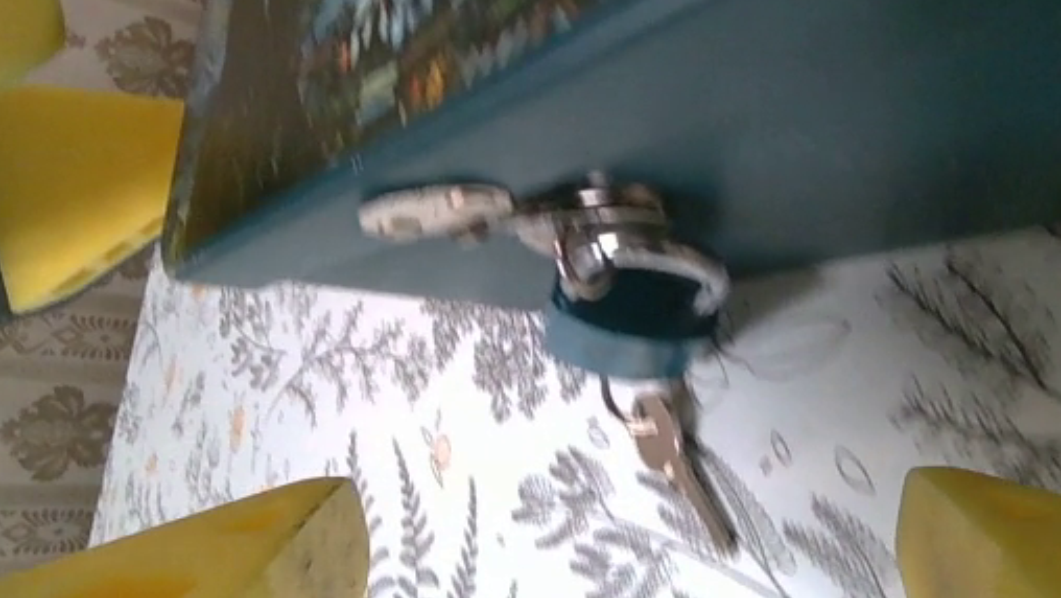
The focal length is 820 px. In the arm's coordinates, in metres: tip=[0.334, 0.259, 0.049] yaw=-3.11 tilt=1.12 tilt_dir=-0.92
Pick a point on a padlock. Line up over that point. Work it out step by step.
Padlock: pixel (625, 323)
Spot straight below the gripper: (832, 510)
Gap right in the image ≈ -0.008 m
Gap up in the image ≈ 0.024 m
Image right, in the arm's axes = (cos(yaw), sin(yaw)) = (cos(-3.11), sin(-3.11)) = (-1.000, -0.032)
Image up, in the arm's axes = (-sin(yaw), cos(yaw)) = (0.032, -1.000)
Move = gap right * image right + gap up * image up = -0.008 * (-1.000, -0.032) + 0.024 * (0.032, -1.000) = (0.009, -0.024) m
Goal = tip + move = (0.334, 0.259) + (0.009, -0.024) = (0.343, 0.235) m
Distance to move = sqrt(0.009^2 + (-0.024)^2) = 0.026 m
Lined up already (within 0.02 m)? 0.026 >= 0.02, so no
